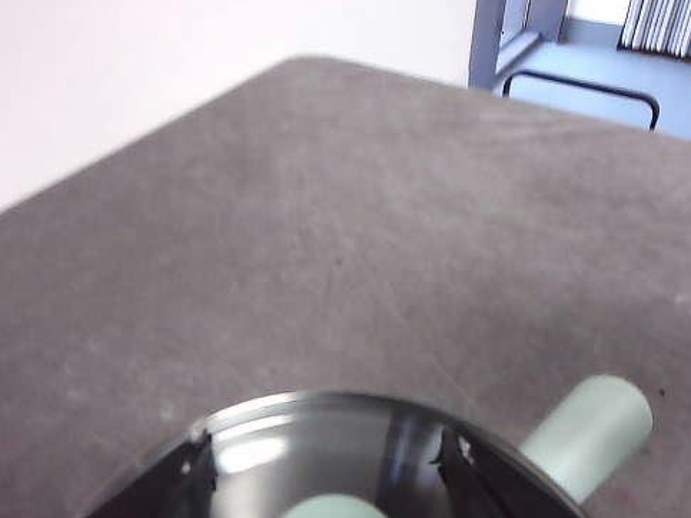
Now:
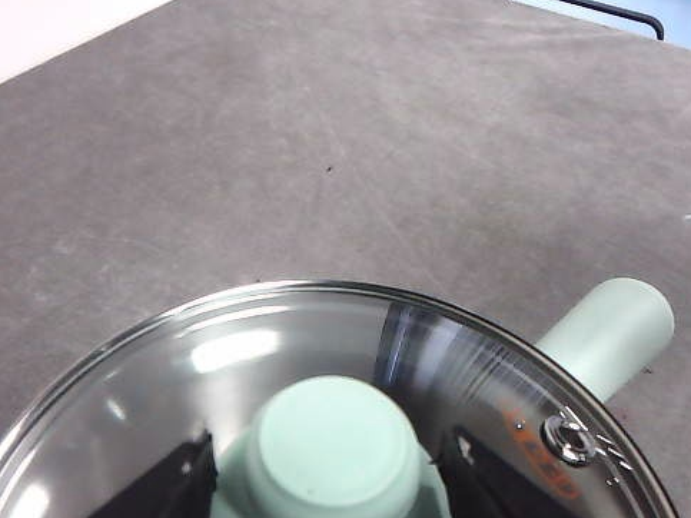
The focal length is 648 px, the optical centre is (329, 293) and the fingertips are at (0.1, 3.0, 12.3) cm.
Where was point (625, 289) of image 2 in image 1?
[603, 389]
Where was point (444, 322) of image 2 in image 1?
[441, 428]
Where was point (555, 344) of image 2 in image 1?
[541, 443]
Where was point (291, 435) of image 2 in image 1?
out of view
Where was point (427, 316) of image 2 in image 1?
[426, 423]
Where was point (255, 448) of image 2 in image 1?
out of view
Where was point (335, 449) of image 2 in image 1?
out of view
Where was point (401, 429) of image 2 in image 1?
out of view
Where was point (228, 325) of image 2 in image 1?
[248, 438]
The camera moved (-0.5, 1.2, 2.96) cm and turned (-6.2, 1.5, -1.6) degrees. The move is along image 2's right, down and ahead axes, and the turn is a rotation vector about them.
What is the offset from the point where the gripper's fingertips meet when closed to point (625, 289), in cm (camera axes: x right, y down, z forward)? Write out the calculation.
Same point in image 1: (603, 389)
Lens distortion: small
Without the rotation = (603, 389) rotated by (6.2, -1.5, 1.6) degrees = (579, 325)
Disparity in x = 579 - 625 = -46 px
Pixels from centre = 579 - 329 = 250 px
Depth = (focal length * move right - pixels from centre * move ahead) / disparity = (648 * (-0.5) - 250 * 2.96) / (-46) = (-324 - 740) / (-46) = -1064 / (-46) = 23.1 cm
Right of the camera = (x - centre x) * depth / focal length = (625 - 329) * 23.1 / 648 = 10.6 cm
Down from the camera = (y - centre y) * depth / focal length = (289 - 293) * 23.1 / 648 = -0.1 cm
Offset = (right, down, depth) - fingertips = (10.6, -0.1, 23.1) - (0.1, 3.0, 12.3) = (10.5, -3.1, 10.8) cm
Between the fingers? no
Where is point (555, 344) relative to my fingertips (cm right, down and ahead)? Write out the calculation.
Same point in image 1: (541, 443)
Lens distortion: small
Without the rotation = (541, 443) rotated by (6.2, -1.5, 1.6) degrees = (515, 375)
Disparity in x = 515 - 555 = -40 px
Pixels from centre = 515 - 329 = 186 px
Depth = (focal length * move right - pixels from centre * move ahead) / disparity = (648 * (-0.5) - 186 * 2.96) / (-40) = (-324 - 550.56) / (-40) = -874.56 / (-40) = 21.9 cm
Right of the camera = (x - centre x) * depth / focal length = (555 - 329) * 21.9 / 648 = 7.6 cm
Down from the camera = (y - centre y) * depth / focal length = (344 - 293) * 21.9 / 648 = 1.7 cm
Offset = (right, down, depth) - fingertips = (7.6, 1.7, 21.9) - (0.1, 3.0, 12.3) = (7.5, -1.3, 9.6) cm
Between the fingers? no
